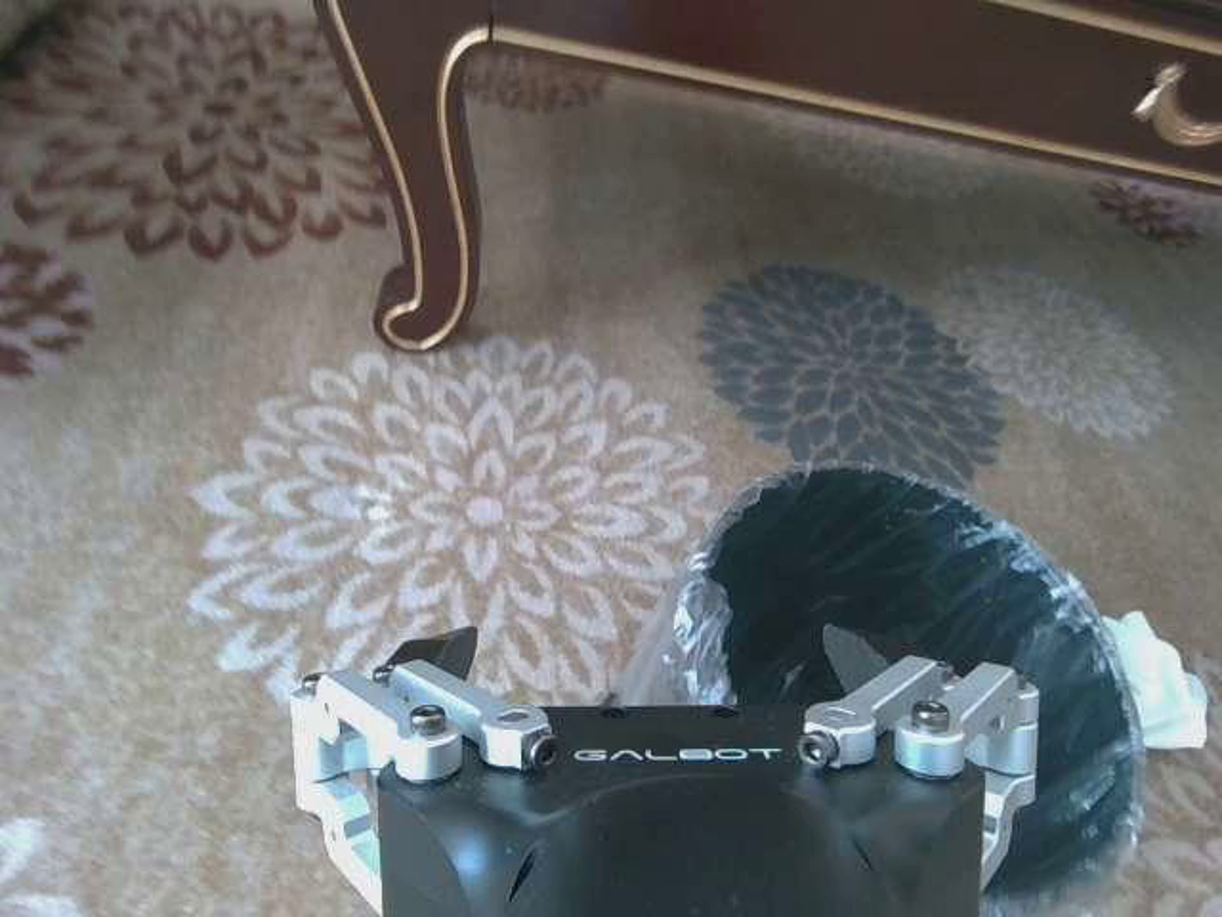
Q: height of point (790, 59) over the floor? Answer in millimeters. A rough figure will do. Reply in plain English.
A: Measured up from the floor, point (790, 59) is at 336 mm.
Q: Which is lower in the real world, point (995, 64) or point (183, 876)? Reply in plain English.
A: Of point (995, 64) and point (183, 876), point (183, 876) is lower.
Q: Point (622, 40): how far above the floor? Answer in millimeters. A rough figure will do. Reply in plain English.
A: Measured up from the floor, point (622, 40) is at 325 mm.
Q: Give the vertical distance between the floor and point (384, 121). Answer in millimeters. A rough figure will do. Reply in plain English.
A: Measured up from the floor, point (384, 121) is at 233 mm.
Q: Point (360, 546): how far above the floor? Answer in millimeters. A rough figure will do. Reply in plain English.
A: Point (360, 546) is 0 mm above the floor.
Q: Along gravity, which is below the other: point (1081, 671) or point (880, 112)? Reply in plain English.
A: Of point (1081, 671) and point (880, 112), point (1081, 671) is lower.
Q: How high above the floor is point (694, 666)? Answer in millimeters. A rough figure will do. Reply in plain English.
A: Relative to the floor, the height of point (694, 666) is 260 mm.
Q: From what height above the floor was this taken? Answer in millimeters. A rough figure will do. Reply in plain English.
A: The lens's height over the floor is 545 mm.
